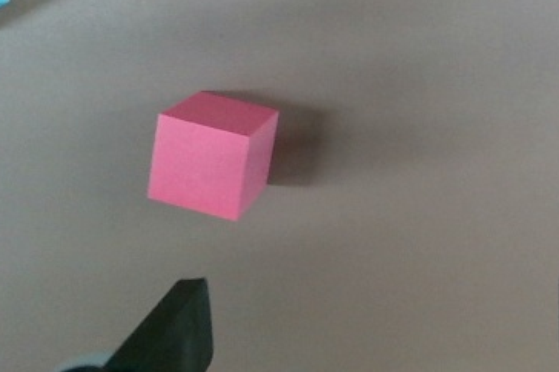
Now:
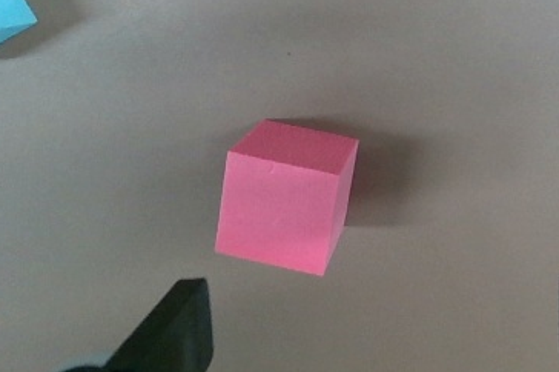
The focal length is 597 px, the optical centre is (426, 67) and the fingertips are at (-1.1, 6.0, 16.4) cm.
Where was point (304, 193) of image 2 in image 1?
[221, 150]
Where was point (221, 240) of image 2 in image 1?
[153, 188]
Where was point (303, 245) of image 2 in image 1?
[219, 193]
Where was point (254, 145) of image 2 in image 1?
[183, 110]
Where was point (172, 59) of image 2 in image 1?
[123, 37]
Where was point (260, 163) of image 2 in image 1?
[185, 125]
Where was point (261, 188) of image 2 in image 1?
[186, 145]
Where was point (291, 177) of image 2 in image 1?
[210, 137]
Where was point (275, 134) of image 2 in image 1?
[205, 103]
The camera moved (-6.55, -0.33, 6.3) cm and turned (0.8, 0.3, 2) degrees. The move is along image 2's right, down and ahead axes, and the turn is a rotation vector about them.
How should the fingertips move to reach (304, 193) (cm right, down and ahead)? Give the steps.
Match in image 1: (221, 150)
Lens distortion: small
Corrected for the turn = (221, 150) rotated by (-0.8, -0.3, -2) degrees = (220, 166)
Parallax in x = 220 − 304 = -84 px
Pixels from centre = 220 − 426 = -206 px
Depth = (focal length × move right − pixels from centre × move ahead) / parallax = (597 × (-6.55) − (-206) × 6.3) / (-84) = (-3910.35 − (-1297.8)) / (-84) = -2612.55 / (-84) = 31.1 cm
Right of the camera = (x − centre x) × depth / focal length = (304 − 426) × 31.1 / 597 = -6.4 cm
Down from the camera = (y − centre y) × depth / focal length = (193 − 67) × 31.1 / 597 = 6.6 cm
Offset = (right, down, depth) − fingertips = (-6.4, 6.6, 31.1) − (-1.1, 6.0, 16.4) = (-5.3, 0.6, 14.7) cm
Between the fingers? no
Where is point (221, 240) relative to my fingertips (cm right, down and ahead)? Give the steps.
Match in image 1: (153, 188)
Lens distortion: small
Corrected for the turn = (153, 188) rotated by (-0.8, -0.3, -2) degrees = (153, 207)
Parallax in x = 153 − 221 = -68 px
Pixels from centre = 153 − 426 = -273 px
Depth = (focal length × move right − pixels from centre × move ahead) / parallax = (597 × (-6.55) − (-273) × 6.3) / (-68) = (-3910.35 − (-1719.9)) / (-68) = -2190.45 / (-68) = 32.2 cm
Right of the camera = (x − centre x) × depth / focal length = (221 − 426) × 32.2 / 597 = -11.1 cm
Down from the camera = (y − centre y) × depth / focal length = (240 − 67) × 32.2 / 597 = 9.3 cm
Offset = (right, down, depth) − fingertips = (-11.1, 9.3, 32.2) − (-1.1, 6.0, 16.4) = (-10.0, 3.3, 15.8) cm
Between the fingers? no
